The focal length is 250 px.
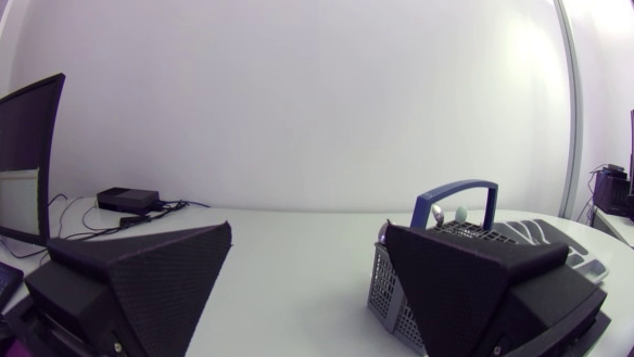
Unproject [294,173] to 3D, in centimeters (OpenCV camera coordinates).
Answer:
(-7.2, -1.8, 79.9)

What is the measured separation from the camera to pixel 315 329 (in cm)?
31.1

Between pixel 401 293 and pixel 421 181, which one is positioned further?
pixel 421 181

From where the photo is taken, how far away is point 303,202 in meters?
0.819

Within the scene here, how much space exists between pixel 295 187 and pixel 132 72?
2.572ft

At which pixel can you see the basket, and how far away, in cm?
(398, 300), 28.5 cm

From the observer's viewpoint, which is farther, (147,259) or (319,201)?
(319,201)

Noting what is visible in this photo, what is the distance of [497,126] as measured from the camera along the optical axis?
0.790 meters

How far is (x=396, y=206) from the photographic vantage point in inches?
32.91

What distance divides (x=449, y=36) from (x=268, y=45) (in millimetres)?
667

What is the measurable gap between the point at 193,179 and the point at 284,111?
0.399m

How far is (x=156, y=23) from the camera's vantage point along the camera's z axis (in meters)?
0.656

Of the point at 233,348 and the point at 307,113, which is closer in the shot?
the point at 233,348

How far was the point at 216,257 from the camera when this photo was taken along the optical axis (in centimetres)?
8.6

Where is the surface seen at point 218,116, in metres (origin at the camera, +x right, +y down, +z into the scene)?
(-0.324, -0.203, 0.749)

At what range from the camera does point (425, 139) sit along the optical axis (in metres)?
0.793

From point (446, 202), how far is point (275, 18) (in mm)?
903

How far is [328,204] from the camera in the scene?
0.825m
